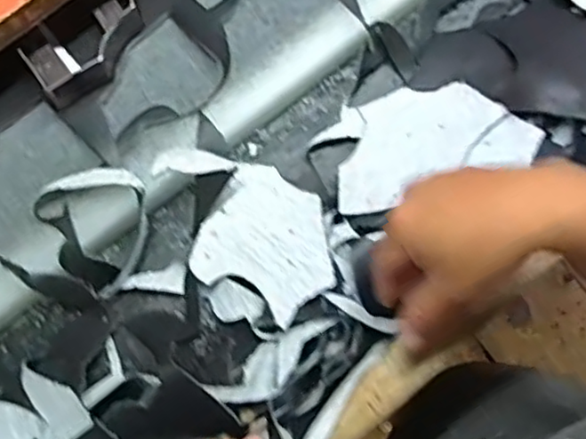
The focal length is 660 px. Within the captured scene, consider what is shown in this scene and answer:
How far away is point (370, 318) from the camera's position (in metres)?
0.450

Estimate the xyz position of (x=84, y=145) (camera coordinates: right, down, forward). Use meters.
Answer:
(-0.156, -0.055, 0.503)

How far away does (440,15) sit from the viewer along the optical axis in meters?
0.556

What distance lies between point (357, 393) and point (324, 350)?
0.138 ft

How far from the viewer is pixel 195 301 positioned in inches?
19.46

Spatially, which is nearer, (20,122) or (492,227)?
(492,227)

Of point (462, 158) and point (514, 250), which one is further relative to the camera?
point (462, 158)

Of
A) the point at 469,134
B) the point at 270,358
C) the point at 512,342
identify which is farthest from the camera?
the point at 512,342

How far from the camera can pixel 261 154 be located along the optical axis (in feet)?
1.763

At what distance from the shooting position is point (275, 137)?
539mm

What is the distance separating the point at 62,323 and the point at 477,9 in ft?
1.388

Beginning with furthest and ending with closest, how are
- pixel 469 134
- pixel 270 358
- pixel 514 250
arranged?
pixel 469 134 → pixel 270 358 → pixel 514 250

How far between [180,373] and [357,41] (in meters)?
0.287

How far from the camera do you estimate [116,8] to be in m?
0.515

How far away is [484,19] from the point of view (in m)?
0.556

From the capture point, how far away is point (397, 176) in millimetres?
502

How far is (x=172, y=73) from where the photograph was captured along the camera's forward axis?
0.515m

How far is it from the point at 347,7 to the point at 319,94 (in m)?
0.070

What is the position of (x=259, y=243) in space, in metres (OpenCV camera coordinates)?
(-0.025, 0.019, 0.498)

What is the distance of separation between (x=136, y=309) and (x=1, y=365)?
0.367 feet

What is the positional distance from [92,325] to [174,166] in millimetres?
137

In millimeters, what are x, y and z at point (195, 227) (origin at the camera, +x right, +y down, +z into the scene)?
(-76, 7, 512)

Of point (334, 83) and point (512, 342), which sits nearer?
point (334, 83)
